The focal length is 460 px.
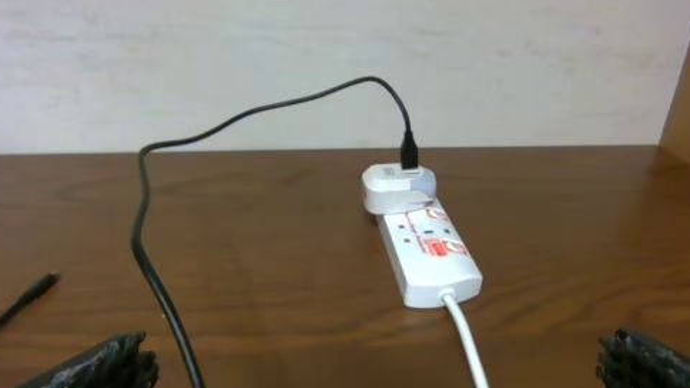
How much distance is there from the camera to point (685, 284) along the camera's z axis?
371 mm

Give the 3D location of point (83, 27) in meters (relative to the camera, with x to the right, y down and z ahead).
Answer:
(-0.292, -0.186, 0.531)

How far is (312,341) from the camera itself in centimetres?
31.9

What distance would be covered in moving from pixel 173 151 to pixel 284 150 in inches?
5.62

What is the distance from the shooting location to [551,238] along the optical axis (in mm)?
431

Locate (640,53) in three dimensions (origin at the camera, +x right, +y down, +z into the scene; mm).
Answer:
(404, -192, 616)

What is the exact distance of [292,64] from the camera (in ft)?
1.88

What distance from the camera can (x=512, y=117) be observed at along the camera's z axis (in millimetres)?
640

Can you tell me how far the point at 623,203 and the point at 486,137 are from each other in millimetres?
208

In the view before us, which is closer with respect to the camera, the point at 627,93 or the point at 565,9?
the point at 565,9

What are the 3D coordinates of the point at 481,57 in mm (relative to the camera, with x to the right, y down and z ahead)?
(177, -176, 596)

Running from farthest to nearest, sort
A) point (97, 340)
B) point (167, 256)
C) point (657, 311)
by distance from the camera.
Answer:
point (167, 256)
point (657, 311)
point (97, 340)

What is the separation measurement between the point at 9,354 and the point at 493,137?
0.58m

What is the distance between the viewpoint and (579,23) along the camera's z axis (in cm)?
58.9

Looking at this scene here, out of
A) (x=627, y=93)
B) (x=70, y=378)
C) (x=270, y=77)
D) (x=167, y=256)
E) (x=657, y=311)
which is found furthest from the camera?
(x=627, y=93)

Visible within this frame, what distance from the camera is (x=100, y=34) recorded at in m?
0.54

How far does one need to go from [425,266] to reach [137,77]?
0.42 meters

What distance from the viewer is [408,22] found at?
56.6 centimetres

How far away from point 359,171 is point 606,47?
37.6 cm

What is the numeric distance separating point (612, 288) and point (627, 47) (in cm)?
40.1

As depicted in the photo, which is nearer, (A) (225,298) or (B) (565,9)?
(A) (225,298)

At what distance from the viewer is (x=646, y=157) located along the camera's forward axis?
60.5 cm

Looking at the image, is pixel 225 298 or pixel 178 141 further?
pixel 178 141
